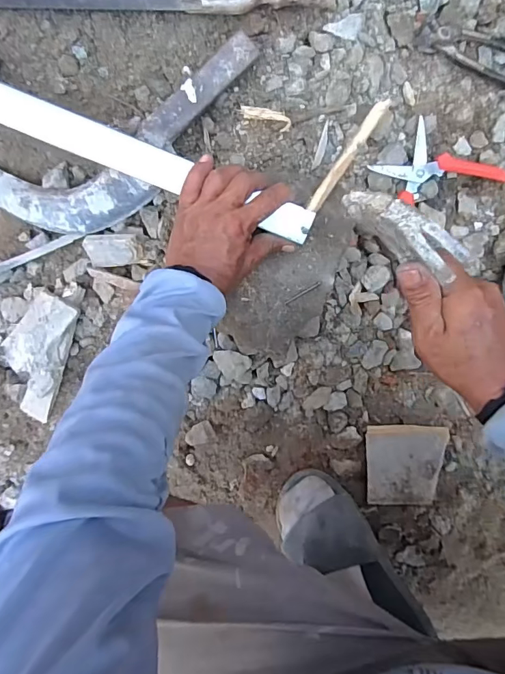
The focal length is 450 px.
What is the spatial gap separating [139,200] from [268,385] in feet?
0.920

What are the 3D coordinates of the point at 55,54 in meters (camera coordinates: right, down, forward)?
(-0.208, -0.299, 0.455)

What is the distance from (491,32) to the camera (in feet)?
1.626

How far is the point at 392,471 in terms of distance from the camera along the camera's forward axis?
23.53 inches

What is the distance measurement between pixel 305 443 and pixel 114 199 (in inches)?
15.48

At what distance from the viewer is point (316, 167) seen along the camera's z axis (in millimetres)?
508

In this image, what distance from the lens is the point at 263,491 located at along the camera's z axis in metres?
0.641

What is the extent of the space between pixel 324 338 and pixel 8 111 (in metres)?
0.420

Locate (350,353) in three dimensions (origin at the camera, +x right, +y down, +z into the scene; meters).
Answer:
(0.128, 0.019, 0.591)

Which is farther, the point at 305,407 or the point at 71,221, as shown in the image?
the point at 305,407

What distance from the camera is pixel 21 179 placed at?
516mm

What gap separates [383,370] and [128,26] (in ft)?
1.656

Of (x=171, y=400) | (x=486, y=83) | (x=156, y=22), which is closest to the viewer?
(x=171, y=400)

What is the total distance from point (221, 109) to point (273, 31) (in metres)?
0.098

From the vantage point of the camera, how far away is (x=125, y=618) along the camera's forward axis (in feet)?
0.725

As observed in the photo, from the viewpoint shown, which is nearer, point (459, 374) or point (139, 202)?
point (459, 374)

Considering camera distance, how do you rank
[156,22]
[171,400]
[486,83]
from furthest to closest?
[486,83] → [156,22] → [171,400]

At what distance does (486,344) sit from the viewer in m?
0.326

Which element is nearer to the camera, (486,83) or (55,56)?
(55,56)

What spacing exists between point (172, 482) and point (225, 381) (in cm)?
16.0

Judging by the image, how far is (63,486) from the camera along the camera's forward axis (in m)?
0.251

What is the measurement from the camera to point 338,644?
39.7 centimetres

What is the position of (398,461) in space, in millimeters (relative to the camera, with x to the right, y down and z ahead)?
(187, 154, 592)
